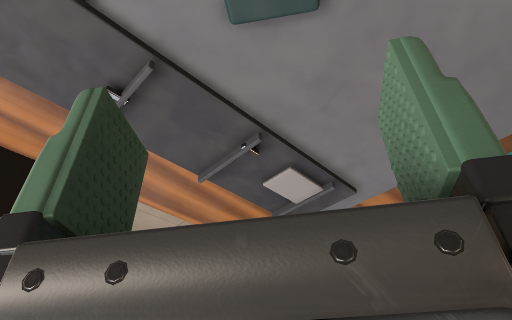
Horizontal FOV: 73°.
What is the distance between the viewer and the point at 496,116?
390mm

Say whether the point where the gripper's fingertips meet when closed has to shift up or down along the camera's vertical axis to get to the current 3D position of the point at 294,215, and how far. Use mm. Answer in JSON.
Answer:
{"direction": "down", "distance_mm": 31}

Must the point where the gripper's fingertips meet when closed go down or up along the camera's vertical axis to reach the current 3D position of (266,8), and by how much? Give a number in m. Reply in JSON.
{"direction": "up", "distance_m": 0.101}

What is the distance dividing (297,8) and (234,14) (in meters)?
0.051

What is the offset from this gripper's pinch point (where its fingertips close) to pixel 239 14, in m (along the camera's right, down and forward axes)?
(-0.011, -0.097, 0.152)

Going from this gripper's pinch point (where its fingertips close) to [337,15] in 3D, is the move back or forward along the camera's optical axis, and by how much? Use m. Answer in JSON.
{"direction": "forward", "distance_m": 0.165}

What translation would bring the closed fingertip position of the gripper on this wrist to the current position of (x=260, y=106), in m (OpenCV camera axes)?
(0.007, -0.037, 0.243)

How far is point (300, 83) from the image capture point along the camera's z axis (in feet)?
1.148

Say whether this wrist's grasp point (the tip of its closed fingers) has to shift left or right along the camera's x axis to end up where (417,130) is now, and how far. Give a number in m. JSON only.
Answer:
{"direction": "right", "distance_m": 0.045}

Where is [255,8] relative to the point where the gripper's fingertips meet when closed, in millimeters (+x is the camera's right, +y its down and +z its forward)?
(2, -101, 149)

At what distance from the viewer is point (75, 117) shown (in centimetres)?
11.1

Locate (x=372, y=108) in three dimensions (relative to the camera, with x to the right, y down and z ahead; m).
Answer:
(0.126, -0.056, 0.378)

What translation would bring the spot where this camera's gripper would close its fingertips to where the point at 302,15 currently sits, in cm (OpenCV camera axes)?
(4.2, -10.2, 16.4)

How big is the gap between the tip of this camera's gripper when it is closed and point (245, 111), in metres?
0.251

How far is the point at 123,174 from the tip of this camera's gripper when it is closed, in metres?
0.052

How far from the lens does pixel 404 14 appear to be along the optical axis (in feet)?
0.967

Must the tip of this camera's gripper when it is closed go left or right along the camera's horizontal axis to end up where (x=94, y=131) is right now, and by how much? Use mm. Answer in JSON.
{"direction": "left", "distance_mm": 49}

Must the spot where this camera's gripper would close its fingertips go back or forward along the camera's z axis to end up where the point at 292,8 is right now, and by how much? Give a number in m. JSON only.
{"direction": "forward", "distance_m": 0.149}
